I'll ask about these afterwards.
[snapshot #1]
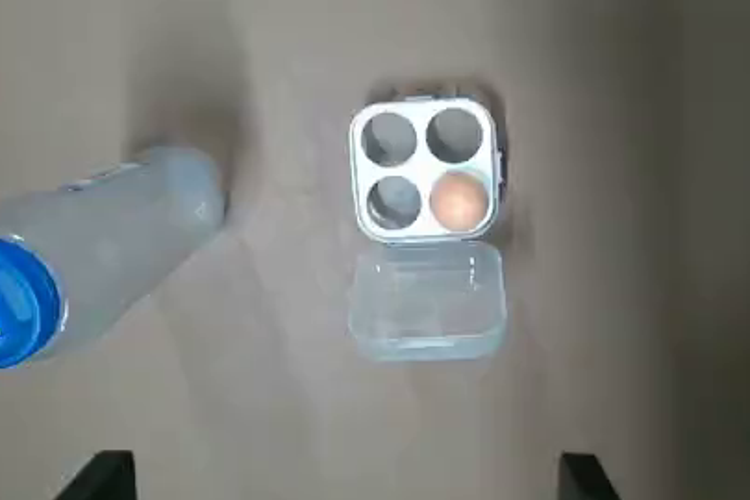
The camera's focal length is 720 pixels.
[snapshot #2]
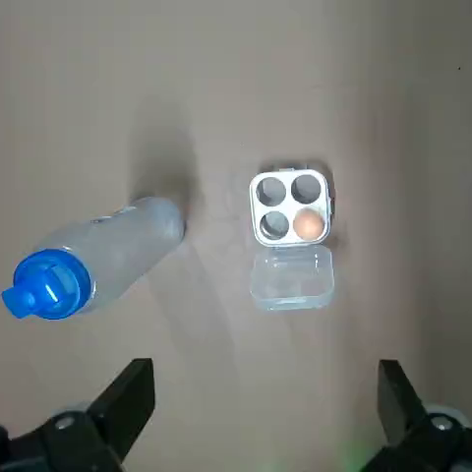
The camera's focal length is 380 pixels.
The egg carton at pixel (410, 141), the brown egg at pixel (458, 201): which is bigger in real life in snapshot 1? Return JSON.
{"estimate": "egg carton"}
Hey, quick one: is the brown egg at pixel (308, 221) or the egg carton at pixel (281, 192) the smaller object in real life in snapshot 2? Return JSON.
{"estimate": "brown egg"}
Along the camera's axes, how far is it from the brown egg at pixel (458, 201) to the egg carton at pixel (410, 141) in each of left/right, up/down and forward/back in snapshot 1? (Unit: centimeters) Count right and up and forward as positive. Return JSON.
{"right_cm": -3.3, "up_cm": 4.4, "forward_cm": 2.0}
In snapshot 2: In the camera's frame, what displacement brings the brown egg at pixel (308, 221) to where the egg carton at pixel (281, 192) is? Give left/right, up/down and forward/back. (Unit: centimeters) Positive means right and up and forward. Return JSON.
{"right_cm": -3.5, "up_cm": 4.1, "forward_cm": 1.8}
